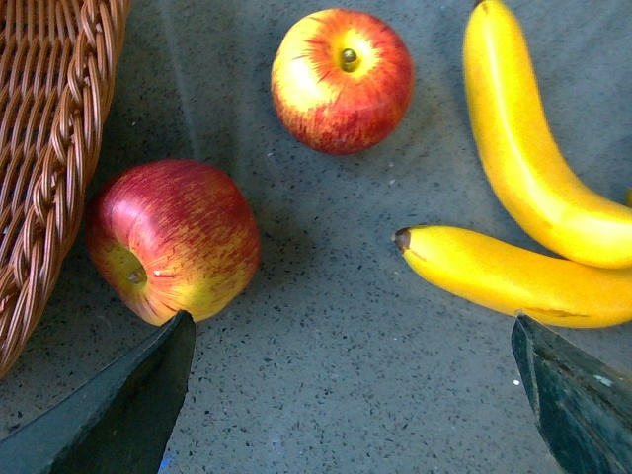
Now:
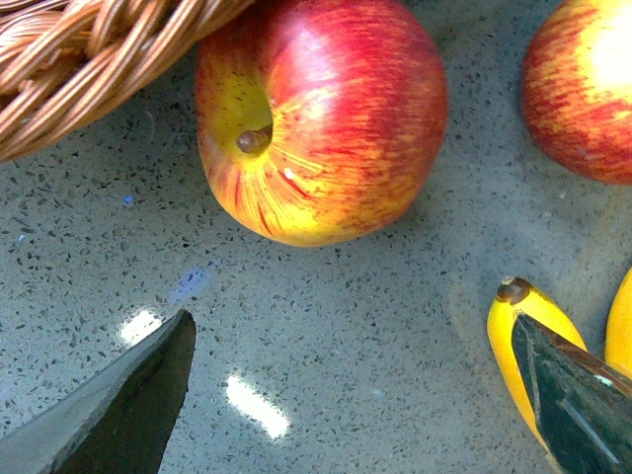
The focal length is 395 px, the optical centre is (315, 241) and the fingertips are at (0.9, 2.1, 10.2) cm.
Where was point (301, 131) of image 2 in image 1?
[144, 247]
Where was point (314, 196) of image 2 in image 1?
[176, 272]
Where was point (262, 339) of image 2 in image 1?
[275, 406]
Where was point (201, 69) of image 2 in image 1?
[95, 263]
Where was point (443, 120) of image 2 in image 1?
[229, 188]
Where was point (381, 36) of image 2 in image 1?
[150, 181]
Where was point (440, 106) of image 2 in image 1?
[215, 184]
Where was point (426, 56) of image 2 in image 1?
[184, 171]
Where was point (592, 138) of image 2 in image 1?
[330, 131]
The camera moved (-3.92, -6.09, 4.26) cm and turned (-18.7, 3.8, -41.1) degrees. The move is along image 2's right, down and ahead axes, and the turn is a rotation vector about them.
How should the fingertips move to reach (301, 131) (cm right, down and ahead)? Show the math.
In image 1: (144, 247)
Lens distortion: small
Without the rotation = (144, 247) rotated by (18.7, -3.8, 41.1) degrees = (187, -20)
Shift in y = -20 - 131 = -151 px
Pixels from centre = -20 - 241 = -261 px
Depth = (focal length * move down - pixels from centre * move ahead) / shift = (395 * (-6.09) - (-261) * 4.26) / (-151) = (-2405.55 - (-1111.86)) / (-151) = -1293.69 / (-151) = 8.6 cm
Right of the camera = (x - centre x) * depth / focal length = (301 - 315) * 8.6 / 395 = -0.3 cm
Down from the camera = (y - centre y) * depth / focal length = (131 - 241) * 8.6 / 395 = -2.4 cm
From the fingertips = (right, down, depth) - fingertips = (-0.3, -2.4, 8.6) - (0.9, 2.1, 10.2) = (-1.2, -4.5, -1.6) cm
Would closing now pinch that exact spot? no
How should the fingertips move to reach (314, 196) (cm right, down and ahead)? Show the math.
In image 1: (176, 272)
Lens distortion: small
Without the rotation = (176, 272) rotated by (18.7, -3.8, 41.1) degrees = (200, 31)
Shift in y = 31 - 196 = -165 px
Pixels from centre = 31 - 241 = -210 px
Depth = (focal length * move down - pixels from centre * move ahead) / shift = (395 * (-6.09) - (-210) * 4.26) / (-165) = (-2405.55 - (-894.6)) / (-165) = -1510.95 / (-165) = 9.2 cm
Right of the camera = (x - centre x) * depth / focal length = (314 - 315) * 9.2 / 395 = 0.0 cm
Down from the camera = (y - centre y) * depth / focal length = (196 - 241) * 9.2 / 395 = -1.0 cm
From the fingertips = (right, down, depth) - fingertips = (0.0, -1.0, 9.2) - (0.9, 2.1, 10.2) = (-0.9, -3.1, -1.0) cm
Would closing now pinch that exact spot? no
